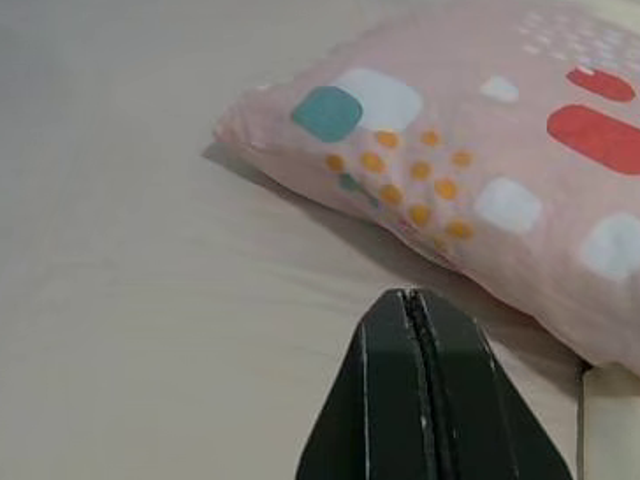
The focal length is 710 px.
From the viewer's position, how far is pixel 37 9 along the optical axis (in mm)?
785

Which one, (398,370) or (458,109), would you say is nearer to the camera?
(398,370)

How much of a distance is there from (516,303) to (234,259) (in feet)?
0.645

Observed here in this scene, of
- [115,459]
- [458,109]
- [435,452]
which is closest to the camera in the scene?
[435,452]

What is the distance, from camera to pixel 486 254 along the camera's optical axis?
1.498 feet

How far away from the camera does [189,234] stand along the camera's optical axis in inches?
20.92

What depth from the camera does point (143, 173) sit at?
575mm

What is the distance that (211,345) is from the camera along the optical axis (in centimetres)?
46.7

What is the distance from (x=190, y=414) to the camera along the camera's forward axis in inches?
17.04

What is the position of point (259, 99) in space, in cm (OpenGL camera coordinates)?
(-4.4, 10.5, -54.1)

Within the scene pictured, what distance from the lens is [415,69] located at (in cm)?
51.5

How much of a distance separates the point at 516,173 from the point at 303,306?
16.7cm

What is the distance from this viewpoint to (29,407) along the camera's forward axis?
1.390ft

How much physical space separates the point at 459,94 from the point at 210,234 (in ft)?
0.672

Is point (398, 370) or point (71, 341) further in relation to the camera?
point (71, 341)

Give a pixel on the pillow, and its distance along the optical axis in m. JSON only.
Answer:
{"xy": [632, 174], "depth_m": 0.441}

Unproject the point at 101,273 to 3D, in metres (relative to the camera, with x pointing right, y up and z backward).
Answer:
(-0.147, -0.022, -0.497)

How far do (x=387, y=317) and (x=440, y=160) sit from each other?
38.7 centimetres
